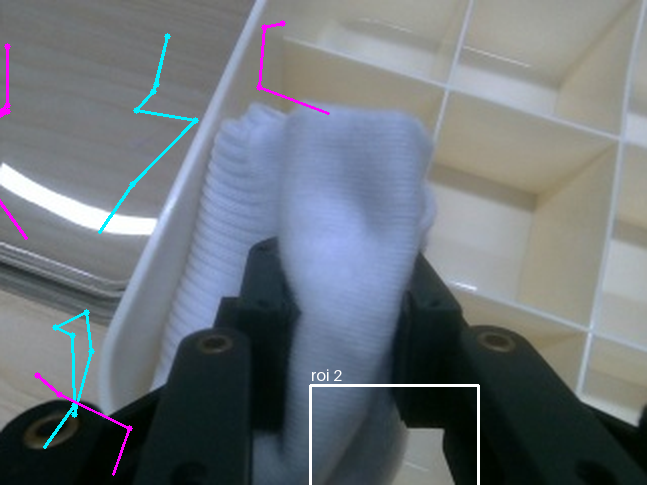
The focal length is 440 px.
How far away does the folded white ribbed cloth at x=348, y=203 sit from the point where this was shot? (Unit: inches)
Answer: 3.5 inches
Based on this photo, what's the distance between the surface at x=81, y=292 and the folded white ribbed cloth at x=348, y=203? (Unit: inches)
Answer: 5.1 inches
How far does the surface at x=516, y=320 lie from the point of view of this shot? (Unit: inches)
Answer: 5.4 inches
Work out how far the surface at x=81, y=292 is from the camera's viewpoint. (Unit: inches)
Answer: 6.5 inches
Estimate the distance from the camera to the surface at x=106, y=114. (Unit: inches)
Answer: 7.3 inches
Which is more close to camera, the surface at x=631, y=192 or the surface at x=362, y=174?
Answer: The surface at x=362, y=174
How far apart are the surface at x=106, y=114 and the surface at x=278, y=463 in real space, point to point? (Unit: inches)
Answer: 6.6 inches
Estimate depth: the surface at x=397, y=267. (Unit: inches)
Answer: 3.4 inches
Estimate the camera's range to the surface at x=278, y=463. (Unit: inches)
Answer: 3.1 inches
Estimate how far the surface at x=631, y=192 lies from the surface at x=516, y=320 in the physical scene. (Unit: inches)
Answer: 3.0 inches
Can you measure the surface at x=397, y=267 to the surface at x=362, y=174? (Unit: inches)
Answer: 0.8 inches
